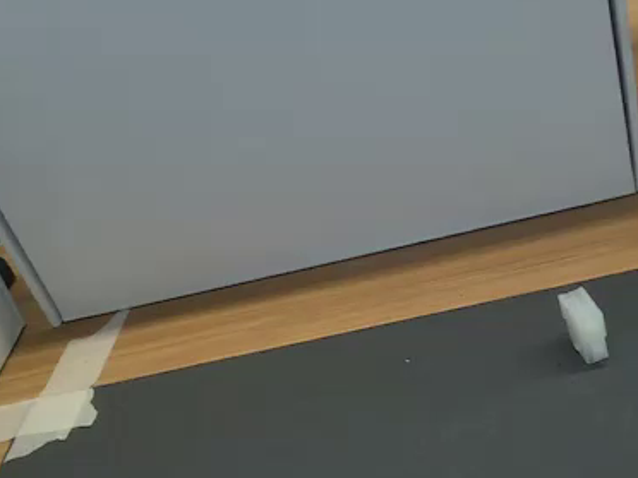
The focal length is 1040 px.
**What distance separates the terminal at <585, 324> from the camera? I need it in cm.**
Roughly 43.4 centimeters.

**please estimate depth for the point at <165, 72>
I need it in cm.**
Roughly 53.6 centimeters.

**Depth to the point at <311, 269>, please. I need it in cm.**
Roughly 59.3 centimeters.

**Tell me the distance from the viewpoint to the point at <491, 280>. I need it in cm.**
Roughly 52.6 centimeters.

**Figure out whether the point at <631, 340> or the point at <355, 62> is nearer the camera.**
The point at <631, 340>.

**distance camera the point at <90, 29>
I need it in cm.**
Roughly 52.6 centimeters.

